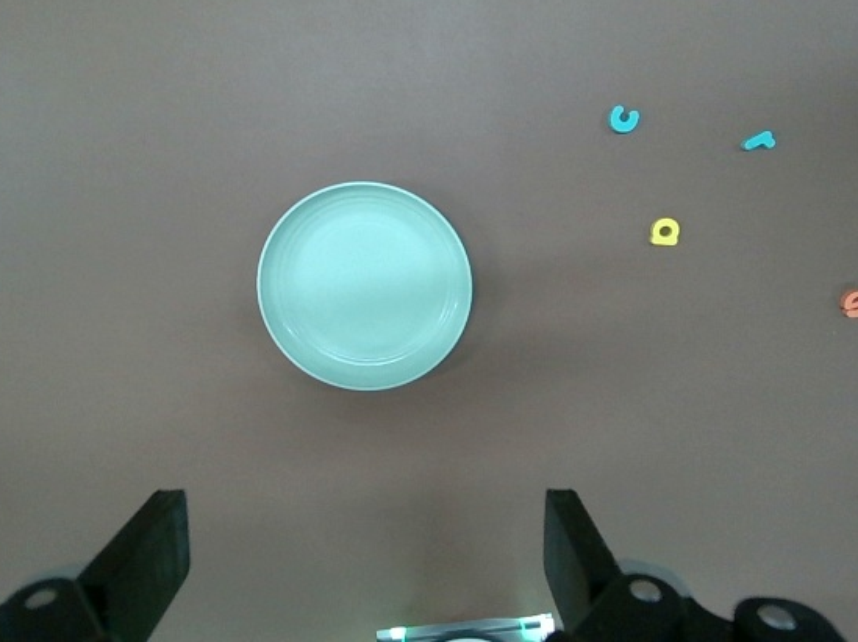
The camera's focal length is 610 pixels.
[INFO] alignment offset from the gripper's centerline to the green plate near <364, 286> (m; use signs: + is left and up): 0.030, 0.014
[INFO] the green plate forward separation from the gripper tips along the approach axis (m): 0.416
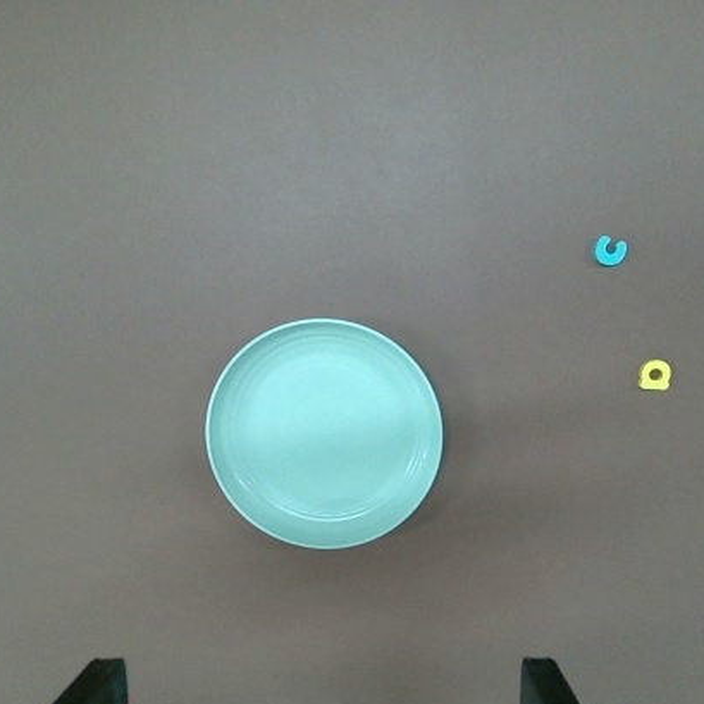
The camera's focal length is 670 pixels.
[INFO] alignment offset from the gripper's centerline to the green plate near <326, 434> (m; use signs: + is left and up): 0.027, 0.014
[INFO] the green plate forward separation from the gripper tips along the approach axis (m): 0.416
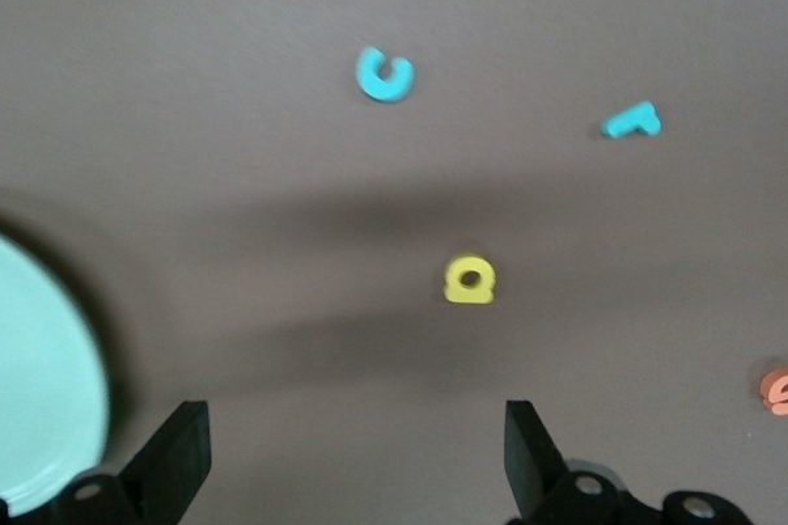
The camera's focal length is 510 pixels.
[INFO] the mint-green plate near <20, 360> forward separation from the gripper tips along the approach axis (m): 0.094
